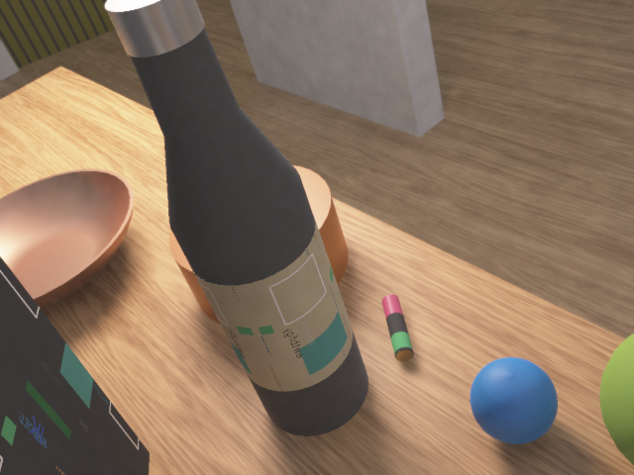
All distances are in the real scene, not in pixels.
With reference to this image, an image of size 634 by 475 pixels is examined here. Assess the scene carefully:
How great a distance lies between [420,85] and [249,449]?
160.9 cm

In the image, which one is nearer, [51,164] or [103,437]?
[103,437]

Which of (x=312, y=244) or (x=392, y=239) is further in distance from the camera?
(x=392, y=239)

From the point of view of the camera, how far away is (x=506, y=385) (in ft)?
1.001

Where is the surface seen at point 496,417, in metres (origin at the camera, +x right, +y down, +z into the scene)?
(0.081, 0.081, 0.305)

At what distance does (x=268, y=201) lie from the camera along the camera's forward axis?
27.1 centimetres

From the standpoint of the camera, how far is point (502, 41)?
2225 millimetres

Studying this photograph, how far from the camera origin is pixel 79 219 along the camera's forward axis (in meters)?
0.567

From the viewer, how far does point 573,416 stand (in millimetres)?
329

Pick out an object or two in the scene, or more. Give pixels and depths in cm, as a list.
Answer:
- bowl (63, 230): 56.6 cm
- battery (397, 328): 38.5 cm

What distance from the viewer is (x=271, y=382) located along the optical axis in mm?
331

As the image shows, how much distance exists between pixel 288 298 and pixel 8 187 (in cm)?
46.7

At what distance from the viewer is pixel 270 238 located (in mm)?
276

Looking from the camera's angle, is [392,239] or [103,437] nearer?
[103,437]

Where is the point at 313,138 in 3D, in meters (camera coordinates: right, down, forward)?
(-0.011, -0.304, 2.077)

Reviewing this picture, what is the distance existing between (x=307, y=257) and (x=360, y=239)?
6.88 inches

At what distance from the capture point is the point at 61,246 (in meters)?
0.548

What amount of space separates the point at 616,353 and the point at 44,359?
0.803 ft
